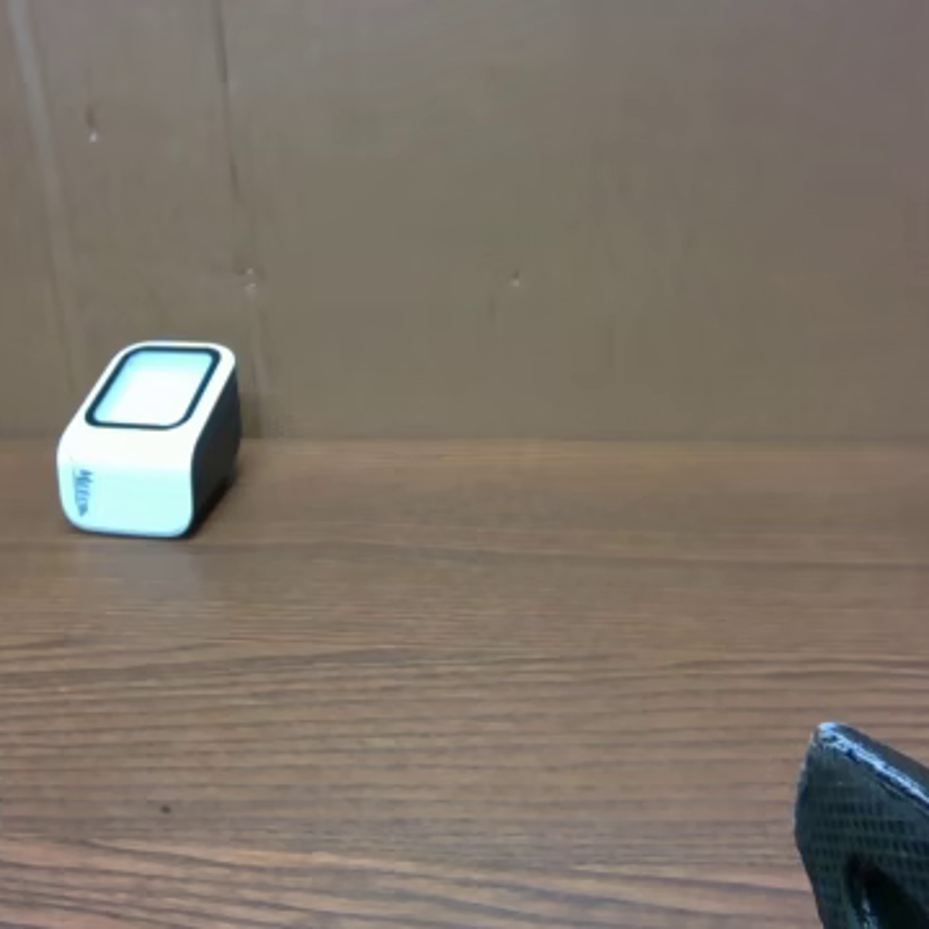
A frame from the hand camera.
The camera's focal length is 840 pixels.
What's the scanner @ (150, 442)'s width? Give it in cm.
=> 11.5 cm.
